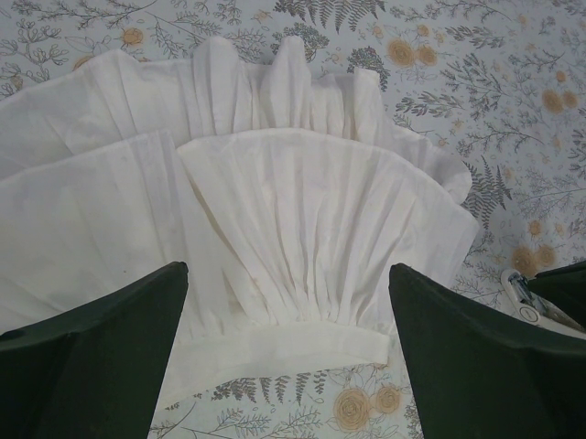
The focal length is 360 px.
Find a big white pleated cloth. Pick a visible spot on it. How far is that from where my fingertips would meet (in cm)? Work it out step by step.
Where the fingertips would meet: pixel (286, 269), depth ≈ 14.9 cm
Big white pleated cloth: pixel (289, 217), depth ≈ 32.9 cm
Forward = object depth - fingertip depth = 32.9 - 14.9 = 18.0 cm
Right of the fingertips ≈ -0.1 cm
Down from the fingertips ≈ -2.5 cm
Total distance = sqrt(forward^2 + right^2 + down^2) = sqrt(18.0^2 + (-0.1)^2 + (-2.5)^2) = 18.2 cm
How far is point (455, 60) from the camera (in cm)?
48.5
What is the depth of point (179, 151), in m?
0.302
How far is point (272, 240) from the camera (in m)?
0.320
